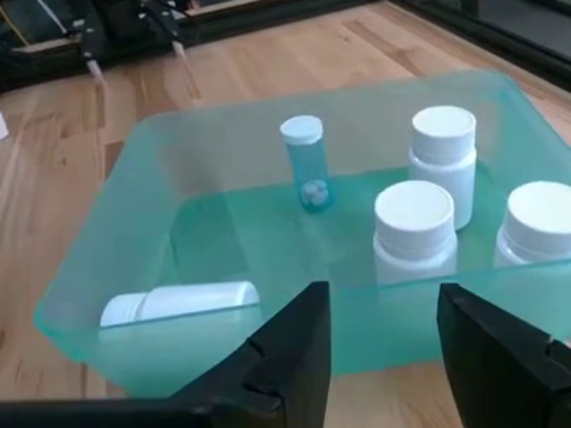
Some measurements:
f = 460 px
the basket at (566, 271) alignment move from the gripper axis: right 2.9 inches, then down 0.9 inches
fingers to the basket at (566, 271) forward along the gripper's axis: 2.5 inches
